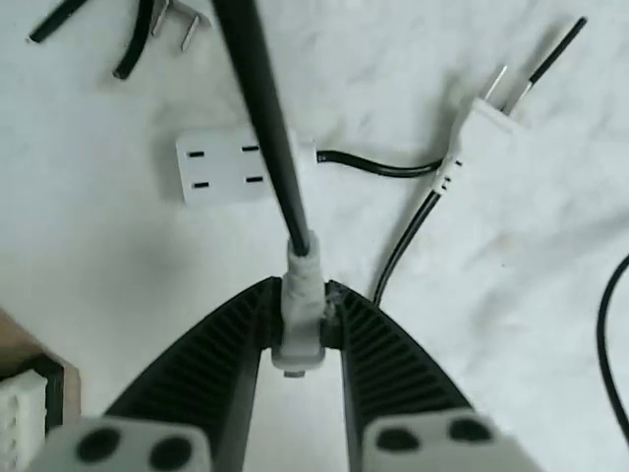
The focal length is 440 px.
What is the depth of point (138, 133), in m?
0.19
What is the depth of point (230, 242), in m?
0.20
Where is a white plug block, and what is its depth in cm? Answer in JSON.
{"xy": [221, 164], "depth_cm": 19.2}
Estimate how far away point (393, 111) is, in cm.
18.7
